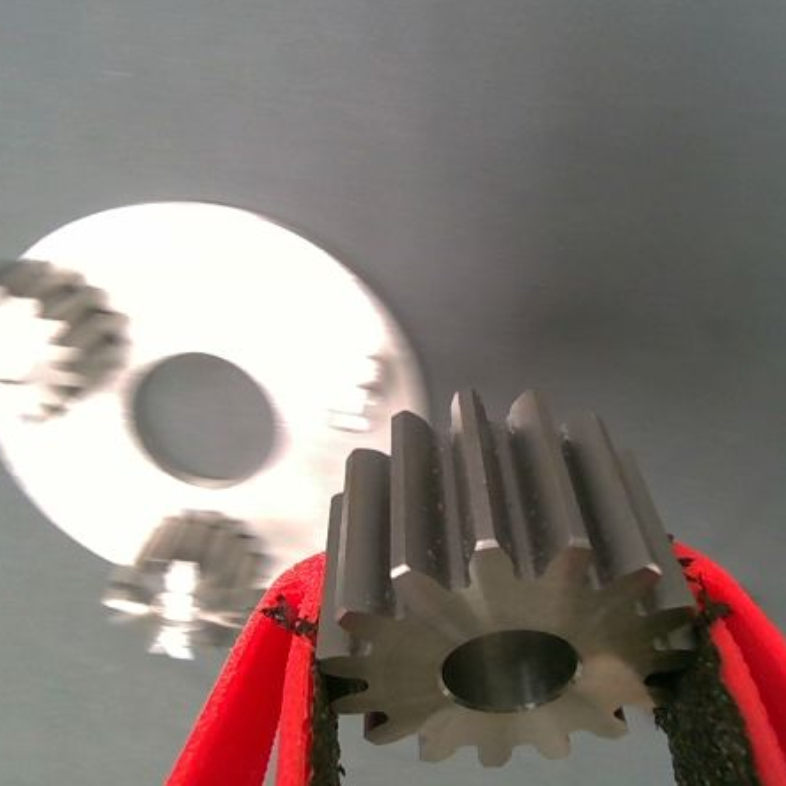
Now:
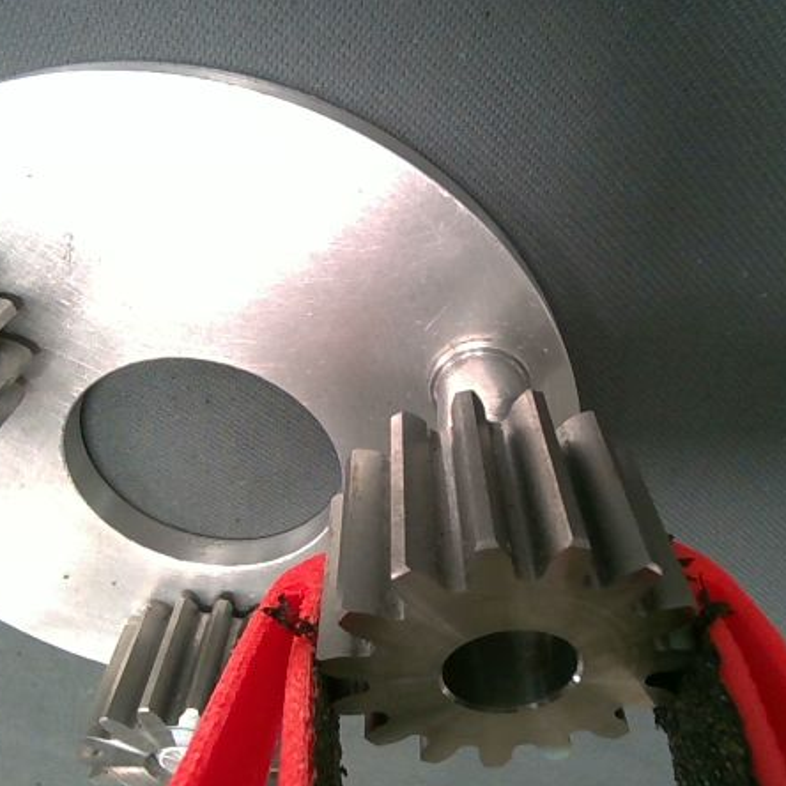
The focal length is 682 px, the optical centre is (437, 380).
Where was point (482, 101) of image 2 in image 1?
[359, 220]
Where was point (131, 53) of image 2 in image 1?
[183, 194]
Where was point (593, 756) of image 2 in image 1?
hidden
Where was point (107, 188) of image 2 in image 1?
[166, 258]
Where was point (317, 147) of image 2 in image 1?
[273, 241]
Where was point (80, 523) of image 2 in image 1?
[128, 458]
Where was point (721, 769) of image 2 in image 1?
on the gripper
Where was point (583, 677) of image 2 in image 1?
on the gripper
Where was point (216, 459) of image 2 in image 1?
[213, 421]
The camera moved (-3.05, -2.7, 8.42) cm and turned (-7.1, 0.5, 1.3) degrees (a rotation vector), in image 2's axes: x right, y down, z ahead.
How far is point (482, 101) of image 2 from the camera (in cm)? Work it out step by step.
Same point in image 1: (359, 220)
Lens distortion: small
With the camera's turn undone = (359, 220) rotated by (7.1, -0.5, -1.3) degrees = (345, 129)
Disparity in x = 345 − 482 = -137 px
Pixels from centre = 345 − 437 = -92 px
Depth = (focal length × move right − pixels from centre × move ahead) ÷ disparity = (682 × (-3.05) − (-92) × 8.42) ÷ (-137) = (-2080.1 − (-774.64)) ÷ (-137) = -1305.46 ÷ (-137) = 9.5 cm
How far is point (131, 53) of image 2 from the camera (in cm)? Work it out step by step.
Same point in image 1: (183, 194)
Lens distortion: small
With the camera's turn undone = (183, 194) rotated by (7.1, -0.5, -1.3) degrees = (160, 105)
Disparity in y = 105 − 53 = 52 px
Pixels from centre = 105 − 380 = -275 px
Depth = (focal length × move down − pixels from centre × move ahead) ÷ disparity = (682 × (-2.7) − (-275) × 8.42) ÷ 52 = (-1841.4 − (-2315.5)) ÷ 52 = 474.1 ÷ 52 = 9.1 cm
